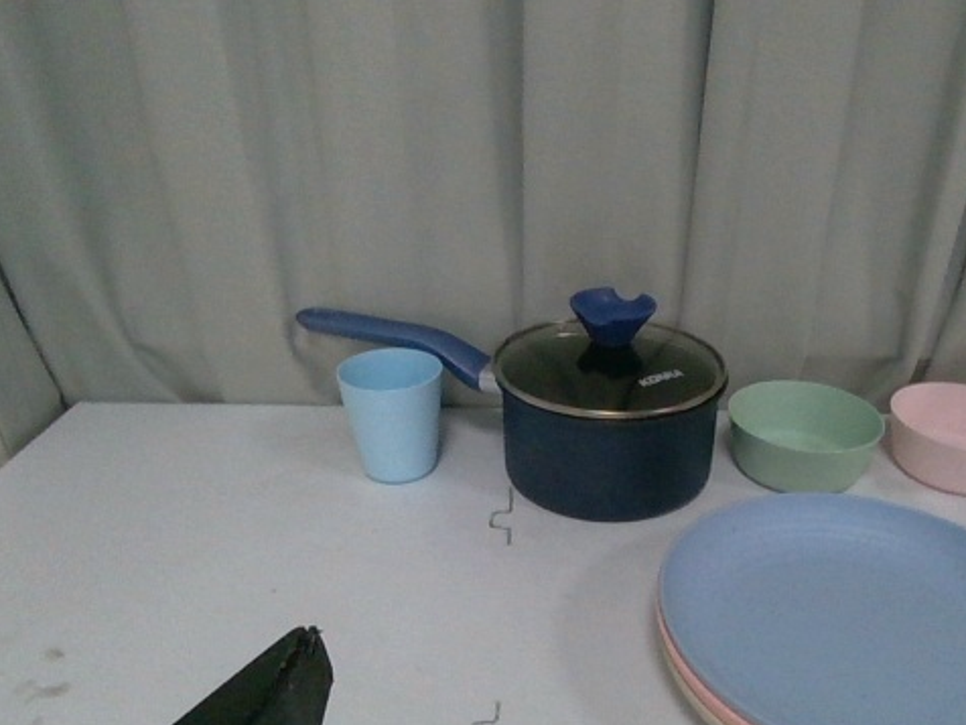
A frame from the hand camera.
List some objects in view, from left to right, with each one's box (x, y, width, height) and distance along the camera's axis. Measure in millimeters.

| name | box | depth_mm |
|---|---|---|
| dark blue saucepan | [296, 288, 431, 234] | 547 |
| light blue cup | [337, 347, 105, 136] | 565 |
| glass pot lid | [493, 321, 234, 97] | 562 |
| green bowl | [729, 380, 156, 111] | 681 |

